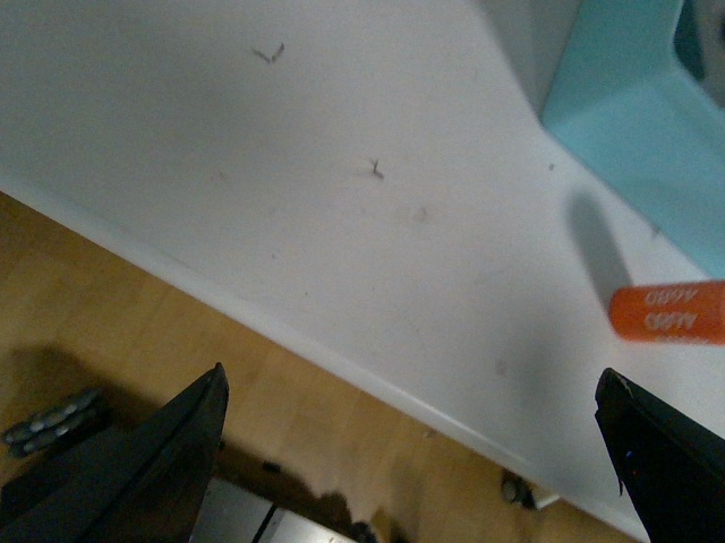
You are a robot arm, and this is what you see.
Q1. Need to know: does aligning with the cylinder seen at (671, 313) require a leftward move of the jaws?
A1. Nope

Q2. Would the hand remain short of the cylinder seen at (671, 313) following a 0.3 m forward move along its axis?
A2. Nope

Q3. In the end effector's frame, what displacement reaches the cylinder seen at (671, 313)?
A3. 0.208 m to the right, 0.110 m down, 0.182 m forward

